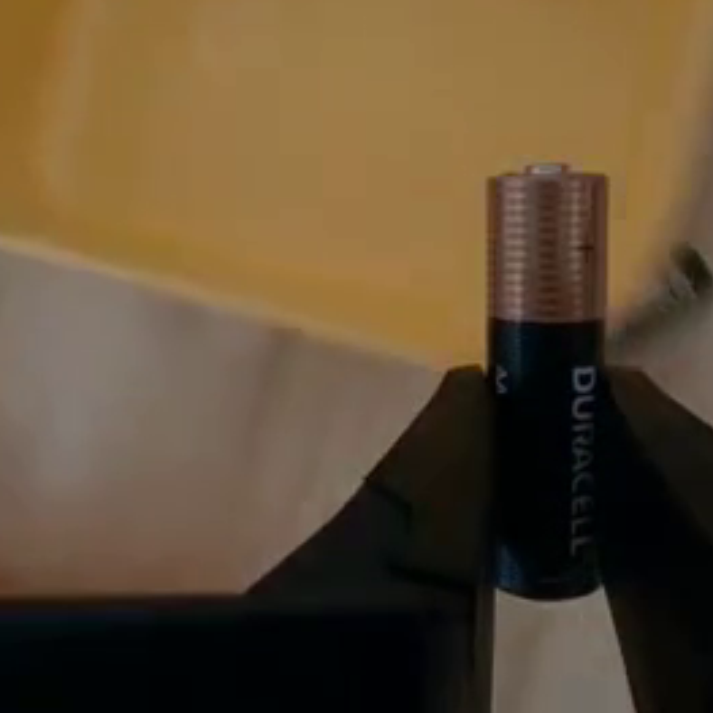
The battery, compared to the yellow bin at [210, 4], appears on the right side in the image.
The vertical direction in the picture that takes the battery to the yellow bin at [210, 4] is up.
toward the yellow bin at [210, 4], the camera-relative depth direction for the battery: farther
